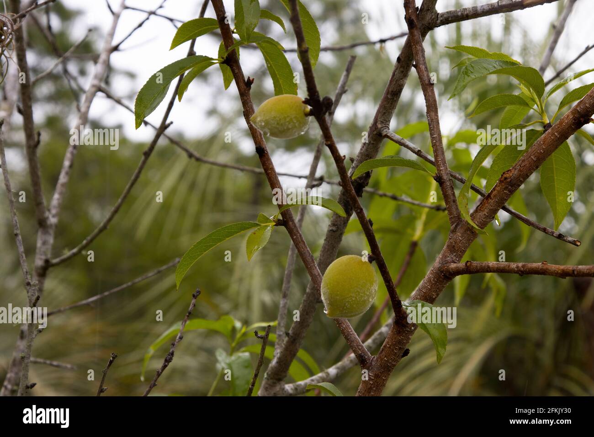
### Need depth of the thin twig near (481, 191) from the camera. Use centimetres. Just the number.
48.7

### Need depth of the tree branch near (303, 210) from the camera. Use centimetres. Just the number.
61.4

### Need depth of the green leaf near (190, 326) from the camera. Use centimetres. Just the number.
63.9

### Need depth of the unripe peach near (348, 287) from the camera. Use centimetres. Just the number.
42.6

